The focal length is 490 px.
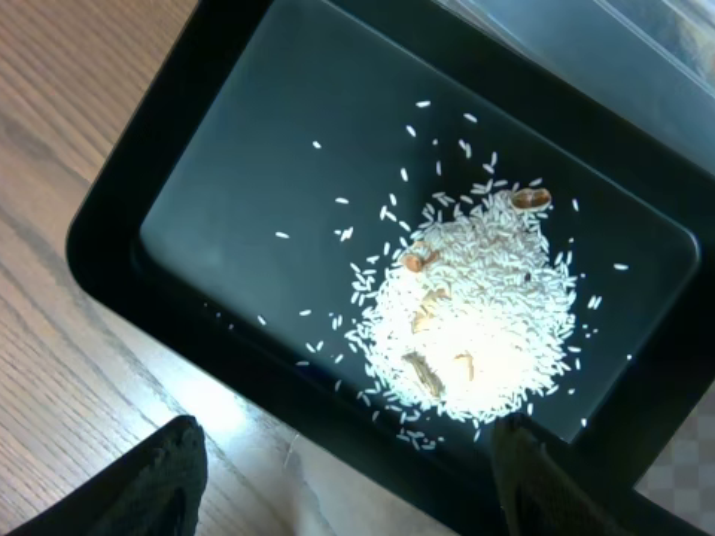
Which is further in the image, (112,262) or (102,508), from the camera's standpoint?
(112,262)

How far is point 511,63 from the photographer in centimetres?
20.6

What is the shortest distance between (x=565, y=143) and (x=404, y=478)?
0.18 m

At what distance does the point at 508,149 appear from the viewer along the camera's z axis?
0.784 feet

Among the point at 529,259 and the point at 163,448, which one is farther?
the point at 529,259

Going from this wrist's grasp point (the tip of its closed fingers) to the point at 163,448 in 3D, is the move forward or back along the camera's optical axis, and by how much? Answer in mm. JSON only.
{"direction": "back", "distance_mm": 18}

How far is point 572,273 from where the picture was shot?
0.24 m

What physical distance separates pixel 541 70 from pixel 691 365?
14.5 cm

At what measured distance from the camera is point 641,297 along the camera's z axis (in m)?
0.24

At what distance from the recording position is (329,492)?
0.26 metres

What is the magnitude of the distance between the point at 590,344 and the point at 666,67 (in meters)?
0.13

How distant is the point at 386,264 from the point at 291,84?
10.2 cm

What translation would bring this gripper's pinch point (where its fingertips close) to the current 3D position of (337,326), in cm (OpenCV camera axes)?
(-0.7, -0.4, 15.4)

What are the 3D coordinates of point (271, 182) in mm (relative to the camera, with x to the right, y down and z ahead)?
(-44, -44, 245)

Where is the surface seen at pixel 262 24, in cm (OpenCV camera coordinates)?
(-4.7, -12.2, 23.9)

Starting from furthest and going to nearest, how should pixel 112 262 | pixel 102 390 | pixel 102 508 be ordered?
pixel 102 390 → pixel 112 262 → pixel 102 508

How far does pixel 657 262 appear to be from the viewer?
0.24 m

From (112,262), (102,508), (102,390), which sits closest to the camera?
(102,508)

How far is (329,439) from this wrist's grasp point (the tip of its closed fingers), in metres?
0.14

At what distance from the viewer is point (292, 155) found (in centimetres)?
24.4

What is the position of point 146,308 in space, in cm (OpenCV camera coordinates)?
(-10.2, 2.0, 23.1)

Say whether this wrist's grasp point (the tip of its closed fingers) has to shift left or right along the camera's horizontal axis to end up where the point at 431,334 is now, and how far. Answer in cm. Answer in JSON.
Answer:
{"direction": "right", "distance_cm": 4.0}

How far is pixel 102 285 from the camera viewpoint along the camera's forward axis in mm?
222

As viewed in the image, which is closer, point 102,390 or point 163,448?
point 163,448

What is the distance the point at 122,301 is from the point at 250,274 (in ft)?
0.20

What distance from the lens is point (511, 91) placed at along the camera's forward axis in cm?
22.3

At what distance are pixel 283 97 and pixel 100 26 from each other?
0.341 ft
